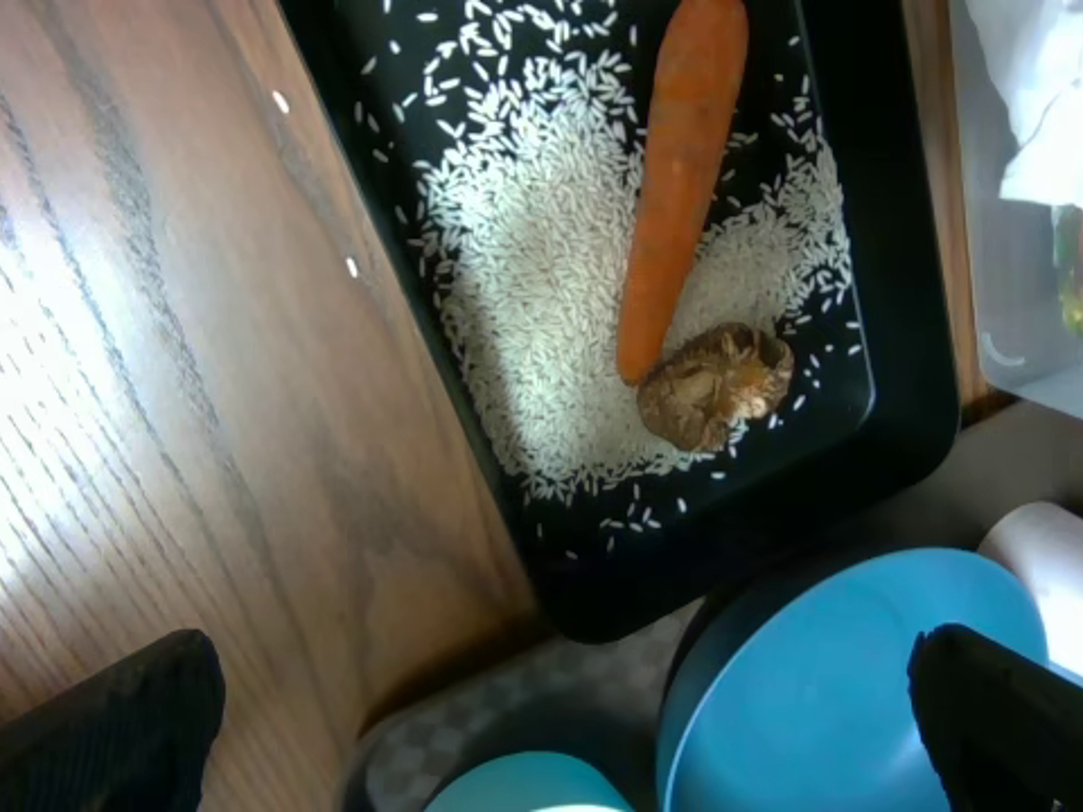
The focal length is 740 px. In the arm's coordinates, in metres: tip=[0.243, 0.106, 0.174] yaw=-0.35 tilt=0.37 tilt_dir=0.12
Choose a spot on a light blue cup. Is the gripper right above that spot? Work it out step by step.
Light blue cup: pixel (547, 774)
Going straight down, the gripper lands at: (398, 360)
Error right in the image ≈ 0.048 m
Error up in the image ≈ -0.175 m
Image right, in the arm's axes = (cos(yaw), sin(yaw)) = (cos(-0.35), sin(-0.35)) = (0.939, -0.343)
Image up, in the arm's axes = (-sin(yaw), cos(yaw)) = (0.343, 0.939)
Move = error right × image right + error up × image up = 0.048 × (0.939, -0.343) + (-0.175) × (0.343, 0.939) = (-0.015, -0.181) m
Goal = tip + move = (0.243, 0.106) + (-0.015, -0.181) = (0.228, -0.075) m
Distance to move = √((-0.015)² + (-0.181)²) = 0.182 m
Lined up (within 0.02 m)? 0.182 ≥ 0.02, so no
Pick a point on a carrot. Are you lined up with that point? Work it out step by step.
Carrot: pixel (707, 37)
Going straight down, the gripper lands at: (398, 360)
Error right in the image ≈ 0.100 m
Error up in the image ≈ 0.108 m
Image right, in the arm's axes = (cos(yaw), sin(yaw)) = (cos(-0.35), sin(-0.35)) = (0.939, -0.343)
Image up, in the arm's axes = (-sin(yaw), cos(yaw)) = (0.343, 0.939)
Move = error right × image right + error up × image up = 0.100 × (0.939, -0.343) + 0.108 × (0.343, 0.939) = (0.131, 0.067) m
Goal = tip + move = (0.243, 0.106) + (0.131, 0.067) = (0.374, 0.173) m
Distance to move = √(0.131² + 0.067²) = 0.147 m
Lined up (within 0.02 m)? 0.147 ≥ 0.02, so no
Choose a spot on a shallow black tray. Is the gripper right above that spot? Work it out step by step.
Shallow black tray: pixel (863, 443)
Going straight down, the gripper lands at: (398, 360)
Error right in the image ≈ 0.201 m
Error up in the image ≈ -0.048 m
Image right, in the arm's axes = (cos(yaw), sin(yaw)) = (cos(-0.35), sin(-0.35)) = (0.939, -0.343)
Image up, in the arm's axes = (-sin(yaw), cos(yaw)) = (0.343, 0.939)
Move = error right × image right + error up × image up = 0.201 × (0.939, -0.343) + (-0.048) × (0.343, 0.939) = (0.172, -0.114) m
Goal = tip + move = (0.243, 0.106) + (0.172, -0.114) = (0.415, -0.008) m
Distance to move = √(0.172² + (-0.114)²) = 0.206 m
Lined up (within 0.02 m)? 0.206 ≥ 0.02, so no
